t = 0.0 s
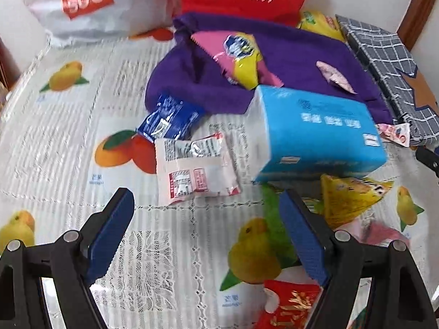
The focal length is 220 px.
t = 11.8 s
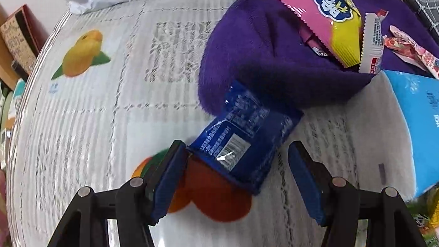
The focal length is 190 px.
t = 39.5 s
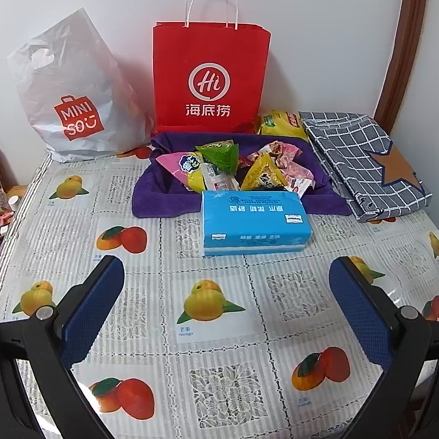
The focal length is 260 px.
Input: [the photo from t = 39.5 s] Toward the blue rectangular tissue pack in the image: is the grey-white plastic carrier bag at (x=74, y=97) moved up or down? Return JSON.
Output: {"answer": "down"}
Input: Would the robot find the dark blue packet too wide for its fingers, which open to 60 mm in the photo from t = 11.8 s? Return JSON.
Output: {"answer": false}
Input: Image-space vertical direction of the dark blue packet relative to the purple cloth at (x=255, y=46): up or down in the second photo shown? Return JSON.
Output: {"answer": "down"}
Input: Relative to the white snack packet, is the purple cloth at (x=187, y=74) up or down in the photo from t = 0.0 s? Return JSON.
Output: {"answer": "up"}
